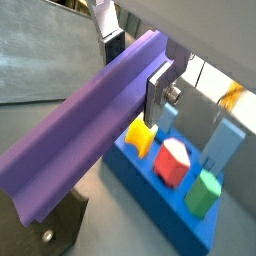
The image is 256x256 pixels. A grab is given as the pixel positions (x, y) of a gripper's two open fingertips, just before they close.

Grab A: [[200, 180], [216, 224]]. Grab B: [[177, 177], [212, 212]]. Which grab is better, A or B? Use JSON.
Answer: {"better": "A", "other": "blocked"}

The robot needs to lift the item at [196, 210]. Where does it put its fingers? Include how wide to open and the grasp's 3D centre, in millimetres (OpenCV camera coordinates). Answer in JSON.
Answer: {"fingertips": [[186, 180], [215, 214]], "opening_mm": 60, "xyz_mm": [134, 93, 277]}

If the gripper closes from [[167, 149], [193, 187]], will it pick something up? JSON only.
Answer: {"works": false, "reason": "slips"}

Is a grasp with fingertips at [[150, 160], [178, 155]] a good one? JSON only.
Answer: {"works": true}

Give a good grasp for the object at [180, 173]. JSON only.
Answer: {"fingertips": [[158, 149], [183, 190]]}

